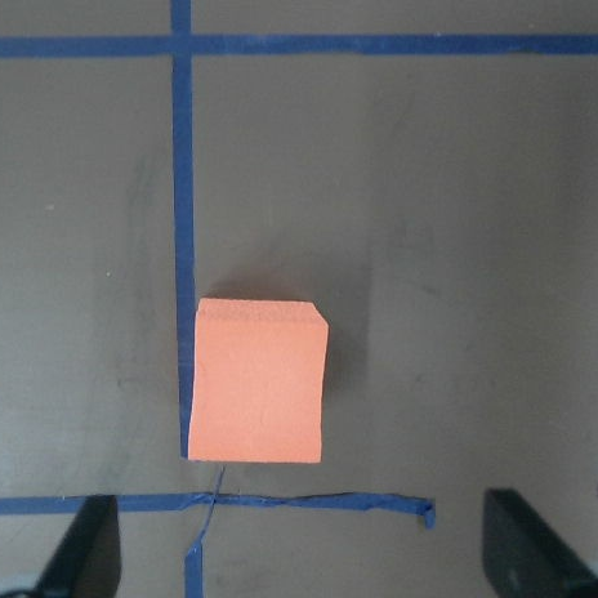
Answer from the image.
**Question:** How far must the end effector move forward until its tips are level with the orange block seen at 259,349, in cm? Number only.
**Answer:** 10.0

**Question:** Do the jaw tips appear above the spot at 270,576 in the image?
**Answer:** yes

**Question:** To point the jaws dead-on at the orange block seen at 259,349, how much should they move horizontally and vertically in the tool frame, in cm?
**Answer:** left 1.0, then up 2.2

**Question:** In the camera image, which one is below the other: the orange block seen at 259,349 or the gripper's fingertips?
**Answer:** the gripper's fingertips

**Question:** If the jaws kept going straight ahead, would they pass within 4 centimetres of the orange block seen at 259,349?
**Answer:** yes

